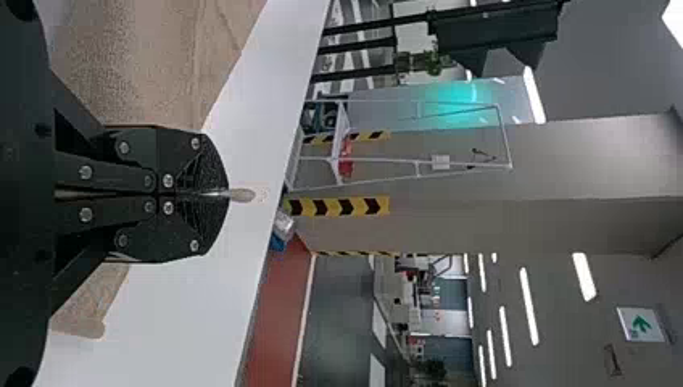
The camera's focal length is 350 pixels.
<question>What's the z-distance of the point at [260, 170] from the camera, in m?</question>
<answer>0.591 meters</answer>
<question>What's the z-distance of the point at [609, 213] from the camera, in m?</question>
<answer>2.205 meters</answer>
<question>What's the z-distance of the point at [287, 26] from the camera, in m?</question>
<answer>0.748 meters</answer>
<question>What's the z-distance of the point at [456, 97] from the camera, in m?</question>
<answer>2.887 meters</answer>
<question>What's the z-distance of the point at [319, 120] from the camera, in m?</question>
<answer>3.009 meters</answer>
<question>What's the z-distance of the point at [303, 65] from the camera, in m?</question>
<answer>0.821 meters</answer>
